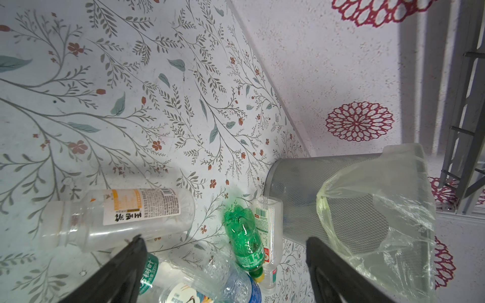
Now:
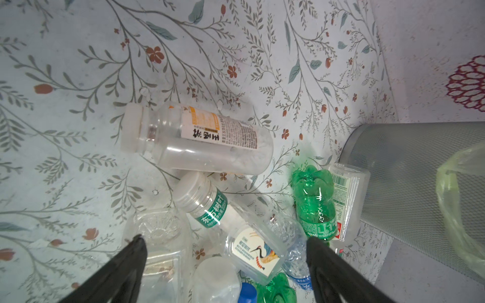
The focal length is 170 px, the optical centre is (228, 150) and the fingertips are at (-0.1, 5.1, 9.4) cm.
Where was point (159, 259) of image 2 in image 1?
out of view
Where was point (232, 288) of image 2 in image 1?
out of view
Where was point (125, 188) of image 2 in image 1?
[46, 280]
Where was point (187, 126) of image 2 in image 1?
[109, 214]
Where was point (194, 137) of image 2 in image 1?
[116, 221]
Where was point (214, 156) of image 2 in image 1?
[139, 229]
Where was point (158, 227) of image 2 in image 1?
out of view
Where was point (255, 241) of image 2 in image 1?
[187, 293]
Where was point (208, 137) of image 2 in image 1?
[130, 217]
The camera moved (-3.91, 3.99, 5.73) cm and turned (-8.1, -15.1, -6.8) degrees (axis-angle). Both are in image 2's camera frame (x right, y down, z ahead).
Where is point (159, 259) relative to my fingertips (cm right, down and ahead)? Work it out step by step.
Same point in image 1: out of view, so can't triangulate
Depth by eye ~ 19.7 cm
Right of the camera ~ -8.0 cm
Down from the camera ~ 11.9 cm
Offset = (right, down, depth) - fingertips = (-8.0, 11.9, 19.7) - (-0.1, 5.1, 9.4) = (-7.9, 6.8, 10.3) cm
Would the fingertips close on that exact spot? no
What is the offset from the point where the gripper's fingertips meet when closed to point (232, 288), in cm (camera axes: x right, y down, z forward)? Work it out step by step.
Same point in image 1: out of view, so can't triangulate
Depth by eye ~ 18.9 cm
Right of the camera ~ 0.5 cm
Down from the camera ~ 14.5 cm
Offset = (right, down, depth) - fingertips = (0.5, 14.5, 18.9) - (-0.1, 5.1, 9.4) = (0.6, 9.4, 9.5) cm
Would the fingertips close on that exact spot? no
